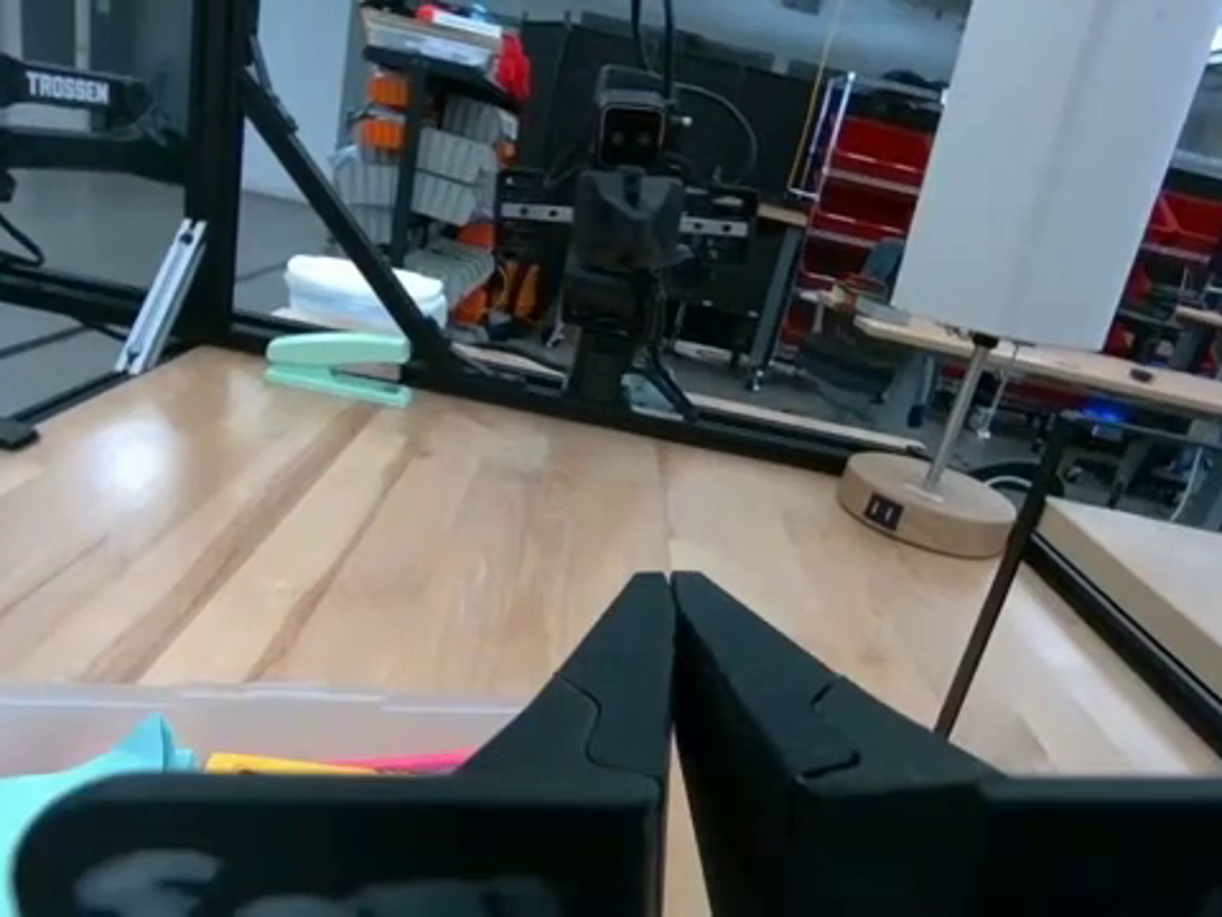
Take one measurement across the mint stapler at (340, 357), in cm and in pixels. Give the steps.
Actual size ~ 5.0 cm
Opposite edges: (337, 393), (343, 332)
Size in pixels = sqrt((343 - 337)**2 + (393 - 332)**2) = 61 px
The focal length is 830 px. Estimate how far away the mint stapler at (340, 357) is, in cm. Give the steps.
Depth = focal length * actual size / size in pixels = 830 * 5.0 / 61 = 68.0 cm
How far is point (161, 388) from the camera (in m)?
0.618
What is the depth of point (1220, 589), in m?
0.261
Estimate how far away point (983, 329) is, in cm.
57.4
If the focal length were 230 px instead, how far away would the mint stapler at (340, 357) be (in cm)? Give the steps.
Depth = focal length * actual size / size in pixels = 230 * 5.0 / 61 = 18.9 cm
